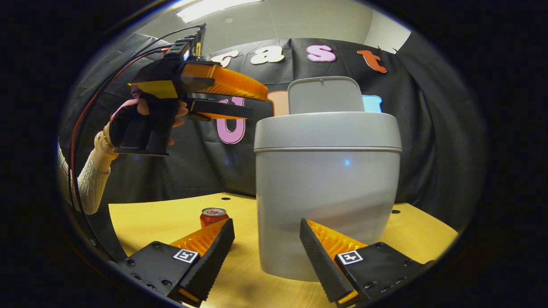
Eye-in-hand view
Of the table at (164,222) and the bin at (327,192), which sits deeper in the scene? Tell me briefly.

The table lies farther out.

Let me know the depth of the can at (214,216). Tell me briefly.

The depth is 23.5cm.

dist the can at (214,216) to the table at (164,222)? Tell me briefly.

I'd say 28.2cm.

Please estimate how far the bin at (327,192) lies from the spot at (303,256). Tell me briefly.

Around 10.5cm.

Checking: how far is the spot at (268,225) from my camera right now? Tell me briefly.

Looks like 15.3cm.

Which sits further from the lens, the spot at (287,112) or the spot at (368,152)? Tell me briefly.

The spot at (287,112) is further.

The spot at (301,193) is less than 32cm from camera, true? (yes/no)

yes

